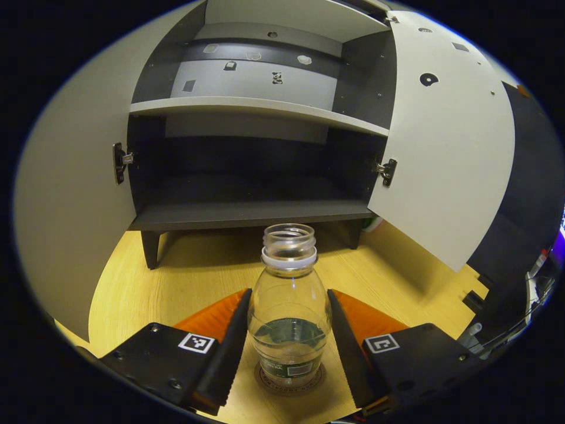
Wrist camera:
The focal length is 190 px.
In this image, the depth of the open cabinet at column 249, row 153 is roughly 477 millimeters.
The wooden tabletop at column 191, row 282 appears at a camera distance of 274 millimeters.
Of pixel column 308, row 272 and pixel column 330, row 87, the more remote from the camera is pixel column 330, row 87.
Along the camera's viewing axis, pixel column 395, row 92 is 262 millimeters out.
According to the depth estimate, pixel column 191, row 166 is 440 millimeters from the camera.
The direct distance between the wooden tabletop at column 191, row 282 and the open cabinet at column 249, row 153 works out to 379 millimeters.
